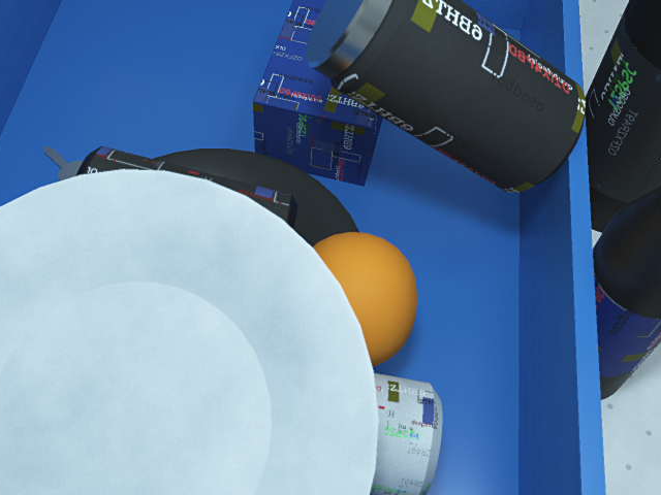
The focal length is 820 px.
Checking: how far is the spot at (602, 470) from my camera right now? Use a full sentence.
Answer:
From the viewpoint of this photo, the spot at (602, 470) is 36.9 cm away.
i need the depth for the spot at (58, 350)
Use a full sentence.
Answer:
Seen from the camera, the spot at (58, 350) lies at a depth of 39.9 cm.
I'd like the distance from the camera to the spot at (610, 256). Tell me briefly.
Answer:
The spot at (610, 256) sits 41.0 cm from the camera.
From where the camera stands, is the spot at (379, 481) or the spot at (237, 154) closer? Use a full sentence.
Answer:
Between the spot at (379, 481) and the spot at (237, 154), the one more in the foreground is the spot at (379, 481).
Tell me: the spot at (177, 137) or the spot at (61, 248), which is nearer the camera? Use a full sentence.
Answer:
Comparing how far the spot at (177, 137) and the spot at (61, 248) are from the camera, the nearer is the spot at (61, 248).
